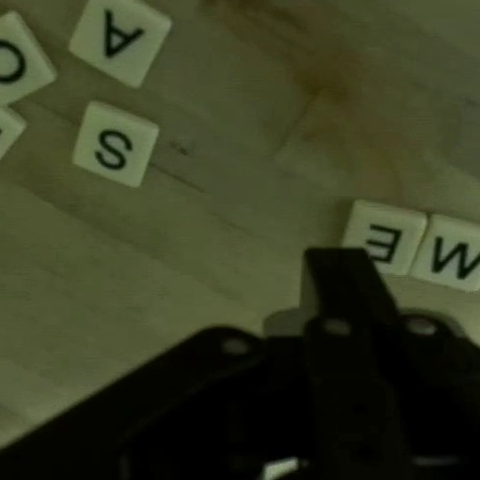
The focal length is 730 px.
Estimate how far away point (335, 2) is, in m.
0.16
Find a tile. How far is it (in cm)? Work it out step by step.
Position in the image: (123, 28)
Edge pixels: (82, 15), (156, 54)
Span in the image = √((156 - 82)² + (54 - 15)²) = 84 px
Actual span ≈ 1.9 cm
Distance = focal length · actual span / span in the image = 730 · 1.9 / 84 = 16.5 cm
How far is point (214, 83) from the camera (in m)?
0.17
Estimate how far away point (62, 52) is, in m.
0.18
